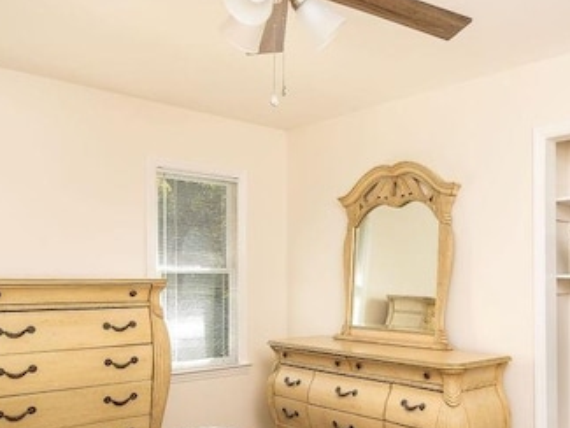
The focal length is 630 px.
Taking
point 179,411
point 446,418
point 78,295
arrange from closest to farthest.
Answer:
1. point 446,418
2. point 78,295
3. point 179,411

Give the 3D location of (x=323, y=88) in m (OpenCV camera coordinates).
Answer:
(0.24, -0.73, 3.79)

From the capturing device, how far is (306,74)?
355 centimetres

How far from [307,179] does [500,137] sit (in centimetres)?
165

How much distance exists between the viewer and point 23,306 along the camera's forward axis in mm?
3267

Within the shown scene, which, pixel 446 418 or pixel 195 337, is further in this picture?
pixel 195 337

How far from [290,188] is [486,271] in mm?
1867

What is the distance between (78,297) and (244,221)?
143cm

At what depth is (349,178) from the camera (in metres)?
4.28

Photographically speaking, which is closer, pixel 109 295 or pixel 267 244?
pixel 109 295

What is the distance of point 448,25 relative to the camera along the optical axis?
204 cm

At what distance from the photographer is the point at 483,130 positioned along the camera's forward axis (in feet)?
11.2

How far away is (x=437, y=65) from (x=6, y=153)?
7.74ft

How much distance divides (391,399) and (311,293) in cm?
145

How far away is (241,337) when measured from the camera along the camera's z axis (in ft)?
14.7

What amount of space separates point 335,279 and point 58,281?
5.81ft

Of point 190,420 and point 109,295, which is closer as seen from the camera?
point 109,295

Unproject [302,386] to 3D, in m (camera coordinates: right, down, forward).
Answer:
(0.11, 1.05, 3.74)

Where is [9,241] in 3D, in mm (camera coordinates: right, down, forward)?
(-1456, 164, 3692)

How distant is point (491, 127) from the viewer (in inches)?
133

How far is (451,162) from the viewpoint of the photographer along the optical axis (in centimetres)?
359

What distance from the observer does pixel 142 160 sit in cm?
418

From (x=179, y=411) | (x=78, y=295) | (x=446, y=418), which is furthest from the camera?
(x=179, y=411)
